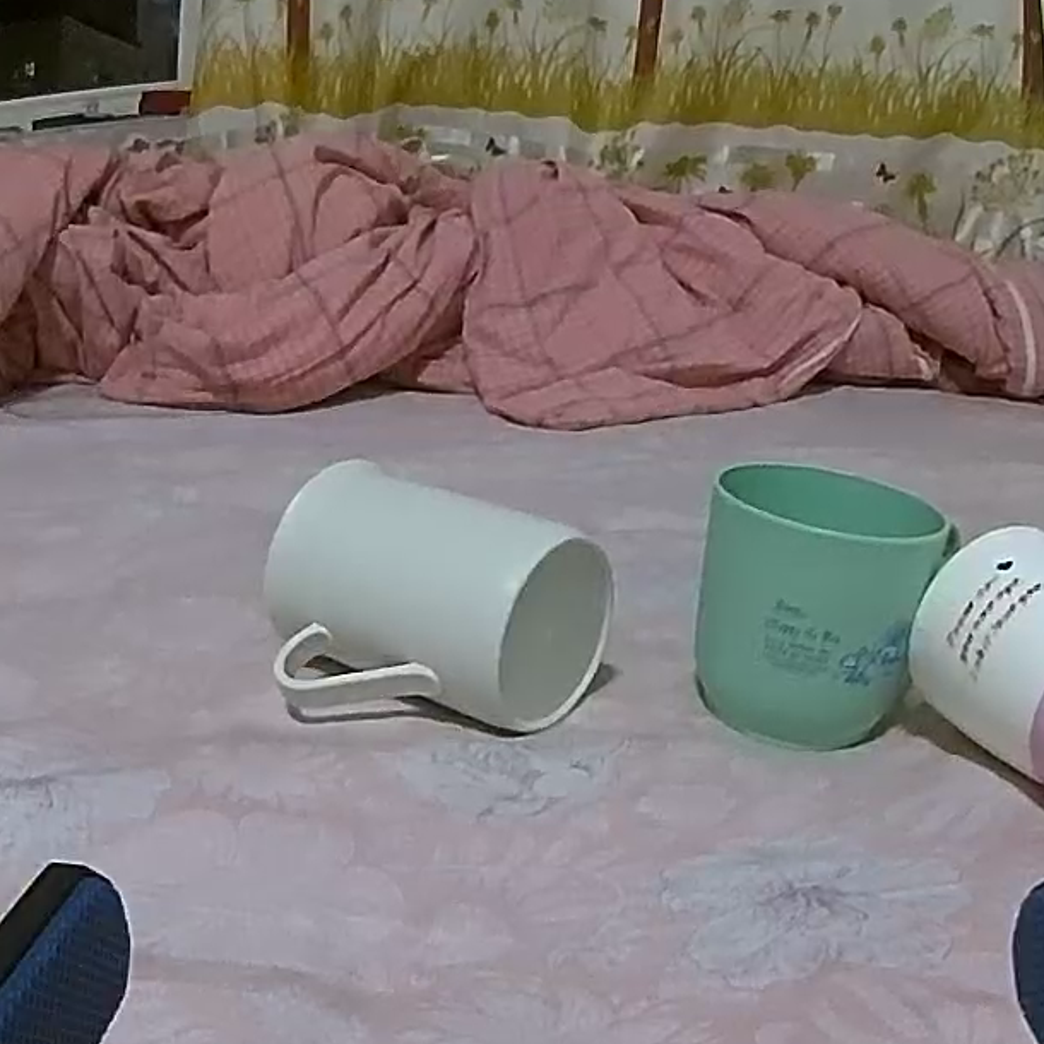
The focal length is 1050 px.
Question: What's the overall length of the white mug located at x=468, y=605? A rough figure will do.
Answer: 5 inches

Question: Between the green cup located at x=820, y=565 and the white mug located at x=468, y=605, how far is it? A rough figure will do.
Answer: 5 inches

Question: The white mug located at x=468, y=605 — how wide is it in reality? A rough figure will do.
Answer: 3 inches

